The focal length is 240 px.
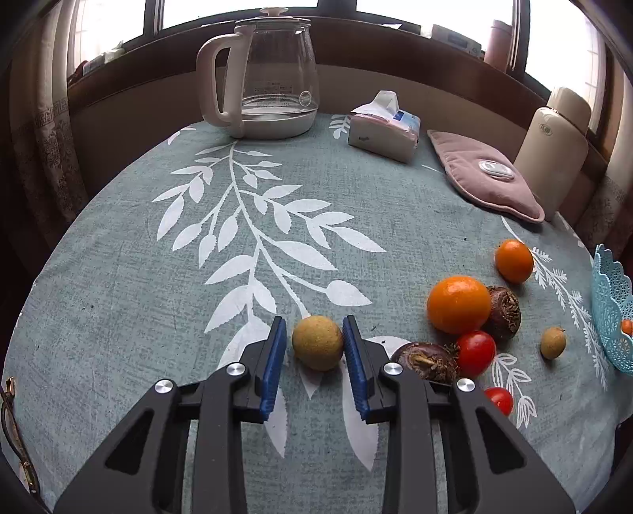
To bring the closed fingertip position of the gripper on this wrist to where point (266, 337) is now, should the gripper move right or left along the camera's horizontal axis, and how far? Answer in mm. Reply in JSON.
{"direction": "left", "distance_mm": 26}

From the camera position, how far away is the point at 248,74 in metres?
0.250

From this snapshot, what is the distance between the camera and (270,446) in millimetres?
88

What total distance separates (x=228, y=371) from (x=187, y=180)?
207 mm

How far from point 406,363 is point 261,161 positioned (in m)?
0.241

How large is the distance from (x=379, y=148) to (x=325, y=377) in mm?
293

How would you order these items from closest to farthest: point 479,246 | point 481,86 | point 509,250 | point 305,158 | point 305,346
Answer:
point 305,346 < point 509,250 < point 479,246 < point 305,158 < point 481,86

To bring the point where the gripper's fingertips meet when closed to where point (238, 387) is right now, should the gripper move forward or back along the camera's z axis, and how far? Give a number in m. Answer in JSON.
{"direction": "back", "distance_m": 0.060}

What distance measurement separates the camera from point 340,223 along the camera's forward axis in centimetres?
19.5

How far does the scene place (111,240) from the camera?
15.3 centimetres

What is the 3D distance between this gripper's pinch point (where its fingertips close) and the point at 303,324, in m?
0.015

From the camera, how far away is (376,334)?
0.443 ft

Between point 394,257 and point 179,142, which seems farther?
point 179,142

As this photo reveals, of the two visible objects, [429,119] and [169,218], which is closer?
[169,218]

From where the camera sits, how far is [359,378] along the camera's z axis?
0.250 feet

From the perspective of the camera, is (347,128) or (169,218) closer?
(169,218)

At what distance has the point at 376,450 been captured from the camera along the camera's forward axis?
0.295ft

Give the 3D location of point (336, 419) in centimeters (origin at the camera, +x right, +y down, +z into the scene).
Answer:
(1.1, 7.7, 10.0)

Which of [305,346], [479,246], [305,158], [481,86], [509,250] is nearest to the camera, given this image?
[305,346]

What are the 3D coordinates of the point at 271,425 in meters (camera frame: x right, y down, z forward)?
(-0.021, 0.079, 0.096)

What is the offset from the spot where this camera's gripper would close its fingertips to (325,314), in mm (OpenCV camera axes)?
(7, -3, 11)

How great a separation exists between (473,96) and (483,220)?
0.401 metres

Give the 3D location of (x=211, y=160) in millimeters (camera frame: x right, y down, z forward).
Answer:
(-118, -116, 245)

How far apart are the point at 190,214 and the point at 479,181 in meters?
0.326

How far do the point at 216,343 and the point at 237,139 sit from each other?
0.942ft

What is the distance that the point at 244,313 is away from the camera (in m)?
0.136

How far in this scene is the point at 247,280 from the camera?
151 mm
